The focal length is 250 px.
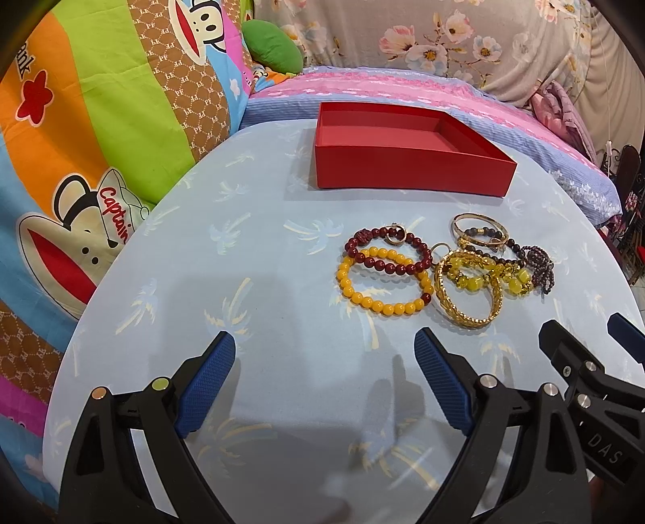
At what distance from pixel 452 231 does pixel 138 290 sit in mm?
285

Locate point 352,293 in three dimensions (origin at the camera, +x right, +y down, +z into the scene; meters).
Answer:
(0.020, 0.021, 0.162)

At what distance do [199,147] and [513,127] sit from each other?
747 millimetres

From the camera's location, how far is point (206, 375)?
0.08 metres

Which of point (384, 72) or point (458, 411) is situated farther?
point (384, 72)

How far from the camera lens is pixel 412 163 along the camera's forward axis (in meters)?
0.23

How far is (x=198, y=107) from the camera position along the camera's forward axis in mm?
321

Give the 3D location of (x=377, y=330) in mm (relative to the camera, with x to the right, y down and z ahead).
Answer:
(34, 42, 147)

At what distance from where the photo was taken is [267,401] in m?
0.12

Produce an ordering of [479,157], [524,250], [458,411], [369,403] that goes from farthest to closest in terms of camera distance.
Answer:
[479,157] → [524,250] → [369,403] → [458,411]

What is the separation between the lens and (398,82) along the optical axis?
0.74 m

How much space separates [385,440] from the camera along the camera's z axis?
0.10m

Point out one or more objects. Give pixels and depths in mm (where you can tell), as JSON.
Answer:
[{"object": "gold chain bangle", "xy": [469, 296]}, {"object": "red open box", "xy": [407, 169], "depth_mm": 231}, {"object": "orange bead bracelet", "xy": [383, 282]}, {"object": "table", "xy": [258, 290], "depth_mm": 170}, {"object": "colourful cartoon quilt", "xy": [81, 141]}, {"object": "dark red bead bracelet", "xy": [386, 251]}]

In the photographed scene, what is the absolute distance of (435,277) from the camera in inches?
6.18

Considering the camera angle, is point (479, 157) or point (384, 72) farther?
point (384, 72)

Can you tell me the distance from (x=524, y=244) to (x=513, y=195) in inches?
4.21

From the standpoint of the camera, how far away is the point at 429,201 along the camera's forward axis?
0.772 feet

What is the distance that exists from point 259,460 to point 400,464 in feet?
0.24
